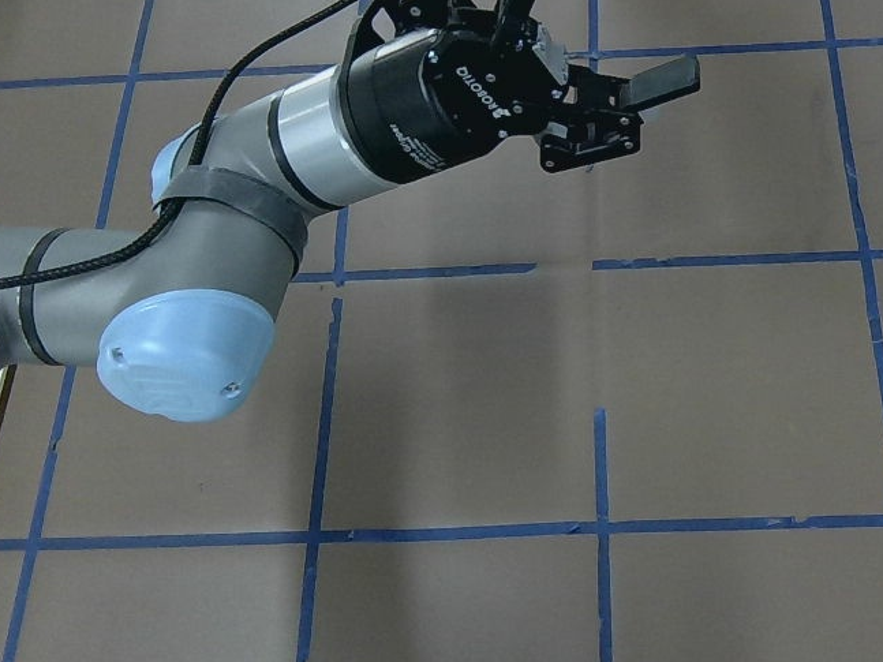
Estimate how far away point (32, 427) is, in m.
0.848
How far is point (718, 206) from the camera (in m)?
0.901
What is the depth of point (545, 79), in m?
0.492
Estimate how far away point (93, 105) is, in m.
0.992
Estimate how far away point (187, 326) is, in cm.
46.5
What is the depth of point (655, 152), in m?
0.936
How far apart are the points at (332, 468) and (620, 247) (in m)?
0.325
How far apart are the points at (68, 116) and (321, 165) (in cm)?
62.1
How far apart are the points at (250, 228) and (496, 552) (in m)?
0.382
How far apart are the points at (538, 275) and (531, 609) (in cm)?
29.4
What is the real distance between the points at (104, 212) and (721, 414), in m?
0.628
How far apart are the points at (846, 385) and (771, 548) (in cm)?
15.6
